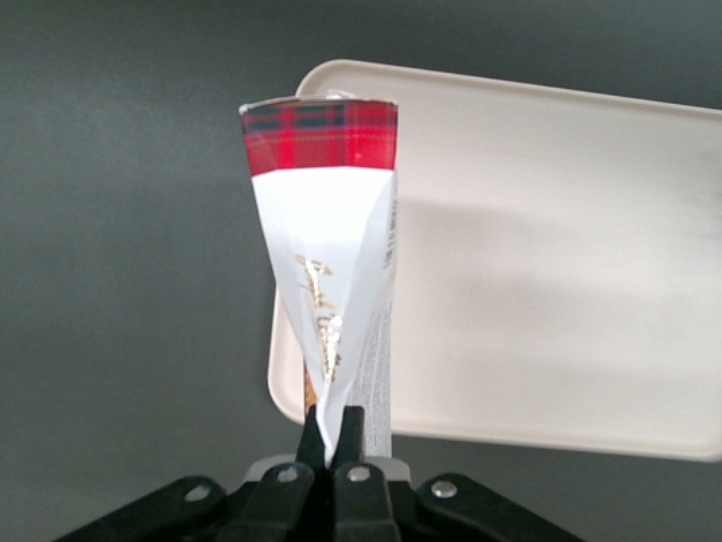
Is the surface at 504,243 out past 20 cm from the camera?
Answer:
Yes
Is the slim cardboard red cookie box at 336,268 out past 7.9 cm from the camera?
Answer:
Yes
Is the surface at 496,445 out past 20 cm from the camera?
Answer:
Yes
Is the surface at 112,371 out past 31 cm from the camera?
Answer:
Yes
